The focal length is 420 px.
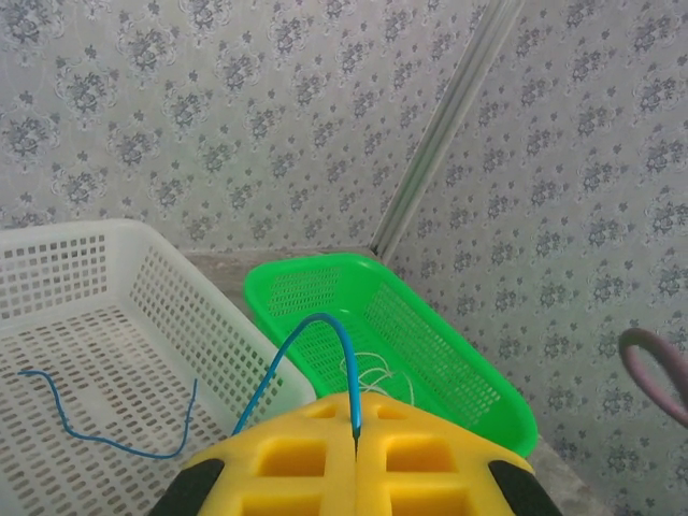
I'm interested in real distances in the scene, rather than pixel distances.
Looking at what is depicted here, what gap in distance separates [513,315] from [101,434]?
0.65 metres

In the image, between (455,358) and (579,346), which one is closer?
(455,358)

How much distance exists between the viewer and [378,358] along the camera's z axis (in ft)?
2.11

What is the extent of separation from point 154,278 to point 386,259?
571 millimetres

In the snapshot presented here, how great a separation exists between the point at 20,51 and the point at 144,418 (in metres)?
0.41

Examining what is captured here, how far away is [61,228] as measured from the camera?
1.533ft

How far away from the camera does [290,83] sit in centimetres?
62.7

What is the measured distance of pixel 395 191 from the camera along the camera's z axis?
3.008 feet

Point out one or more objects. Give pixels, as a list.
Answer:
- thin blue cable (320, 316)

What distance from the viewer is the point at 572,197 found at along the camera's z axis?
0.68 m

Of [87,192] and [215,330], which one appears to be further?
[87,192]

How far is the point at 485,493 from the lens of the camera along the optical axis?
55 mm

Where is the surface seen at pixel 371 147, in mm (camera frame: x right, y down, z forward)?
(42, -210, 798)

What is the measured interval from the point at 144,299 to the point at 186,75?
0.29 metres

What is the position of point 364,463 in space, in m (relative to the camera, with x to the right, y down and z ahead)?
(0.002, 0.031, 0.063)

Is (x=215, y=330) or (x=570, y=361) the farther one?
(x=570, y=361)

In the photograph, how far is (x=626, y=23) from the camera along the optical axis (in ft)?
1.99

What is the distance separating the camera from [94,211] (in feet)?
1.91
